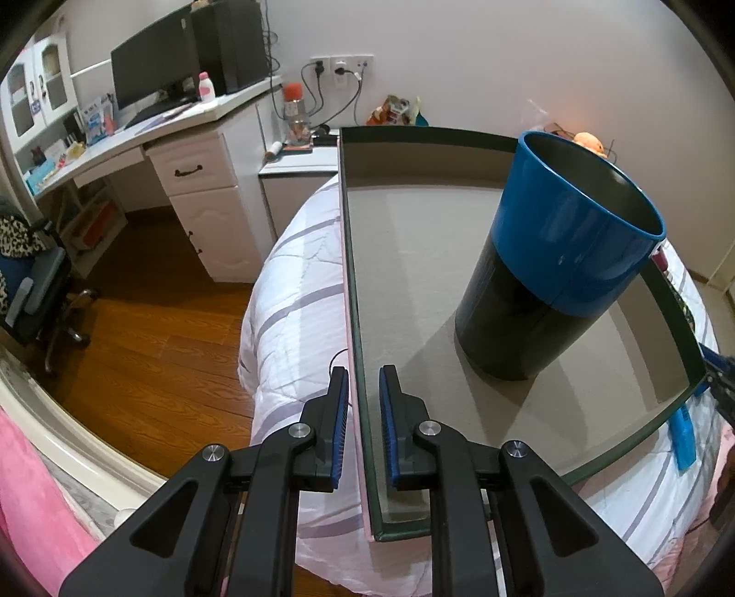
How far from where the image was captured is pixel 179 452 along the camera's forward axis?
700 mm

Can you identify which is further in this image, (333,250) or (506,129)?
(506,129)

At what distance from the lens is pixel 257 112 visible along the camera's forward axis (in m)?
0.76

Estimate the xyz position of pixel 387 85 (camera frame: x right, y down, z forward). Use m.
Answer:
(0.106, -0.849, 0.871)

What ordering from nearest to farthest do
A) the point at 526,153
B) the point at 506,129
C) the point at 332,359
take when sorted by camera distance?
1. the point at 526,153
2. the point at 332,359
3. the point at 506,129

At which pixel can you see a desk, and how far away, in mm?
[183,124], 553 mm

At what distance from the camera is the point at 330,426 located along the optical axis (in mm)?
81

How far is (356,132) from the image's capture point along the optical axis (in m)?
0.23

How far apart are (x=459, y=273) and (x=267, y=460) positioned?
0.17 metres

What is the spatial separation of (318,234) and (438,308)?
0.11 metres

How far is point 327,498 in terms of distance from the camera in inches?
4.38

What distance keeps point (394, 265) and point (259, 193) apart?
0.88m

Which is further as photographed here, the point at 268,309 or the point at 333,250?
the point at 333,250

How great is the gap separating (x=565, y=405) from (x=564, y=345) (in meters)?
0.06

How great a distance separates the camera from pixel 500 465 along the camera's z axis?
6.2cm

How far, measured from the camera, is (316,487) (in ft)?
0.21

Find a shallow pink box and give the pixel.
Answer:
(356, 321)

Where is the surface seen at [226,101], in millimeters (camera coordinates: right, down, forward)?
(-369, -555, 574)

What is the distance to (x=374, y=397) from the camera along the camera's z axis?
0.14 meters
